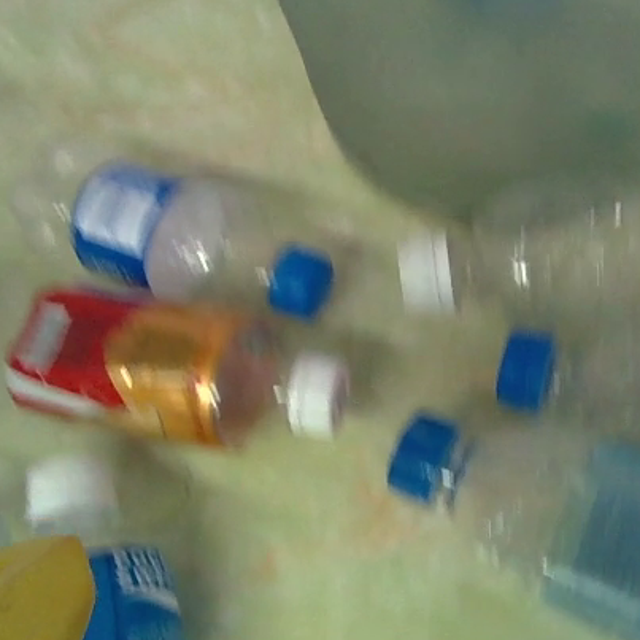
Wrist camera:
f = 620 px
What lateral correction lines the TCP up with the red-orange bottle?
left: 8.3 centimeters
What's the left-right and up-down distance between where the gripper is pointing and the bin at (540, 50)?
right: 4.8 centimeters, then up: 6.8 centimeters
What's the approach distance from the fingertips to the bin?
14.7 centimeters
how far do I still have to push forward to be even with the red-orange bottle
13.5 centimeters
